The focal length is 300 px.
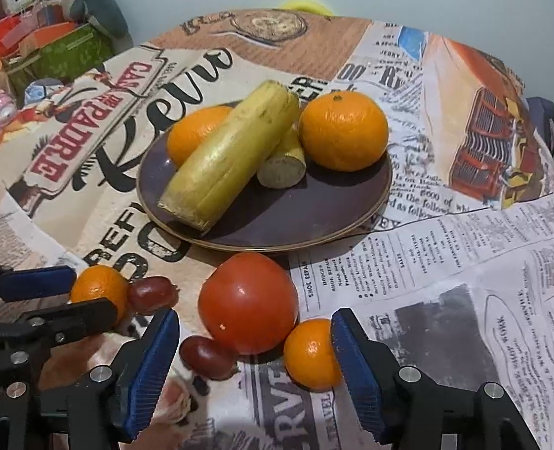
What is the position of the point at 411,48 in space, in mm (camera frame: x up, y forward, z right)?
(284, 397, 219)

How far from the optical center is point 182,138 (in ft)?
0.66

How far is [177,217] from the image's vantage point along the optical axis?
0.512 feet

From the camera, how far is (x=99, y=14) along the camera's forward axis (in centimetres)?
101.6

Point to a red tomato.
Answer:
[247,311]

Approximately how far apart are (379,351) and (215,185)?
0.12m

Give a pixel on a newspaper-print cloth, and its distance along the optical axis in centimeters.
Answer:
[484, 288], 16.2 centimeters

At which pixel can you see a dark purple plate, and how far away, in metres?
(311,214), 0.199 metres

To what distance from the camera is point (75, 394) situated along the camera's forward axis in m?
0.06

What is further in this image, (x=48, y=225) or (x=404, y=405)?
(x=48, y=225)

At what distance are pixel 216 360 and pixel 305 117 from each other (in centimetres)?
16.7

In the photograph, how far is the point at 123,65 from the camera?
37.2 cm

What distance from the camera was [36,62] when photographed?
90.7cm

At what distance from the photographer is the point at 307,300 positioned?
16.6 centimetres

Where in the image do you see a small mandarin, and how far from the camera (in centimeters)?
(311, 354), 12.6 centimeters

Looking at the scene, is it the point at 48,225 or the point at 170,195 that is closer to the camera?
the point at 170,195

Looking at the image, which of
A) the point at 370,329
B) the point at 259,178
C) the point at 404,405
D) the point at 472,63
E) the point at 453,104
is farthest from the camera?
the point at 472,63

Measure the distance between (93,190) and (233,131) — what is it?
0.15m

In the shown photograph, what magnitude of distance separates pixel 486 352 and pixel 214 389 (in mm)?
156

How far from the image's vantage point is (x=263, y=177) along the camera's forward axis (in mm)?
209

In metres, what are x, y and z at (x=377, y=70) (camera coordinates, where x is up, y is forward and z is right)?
(0.208, 0.359, 0.138)
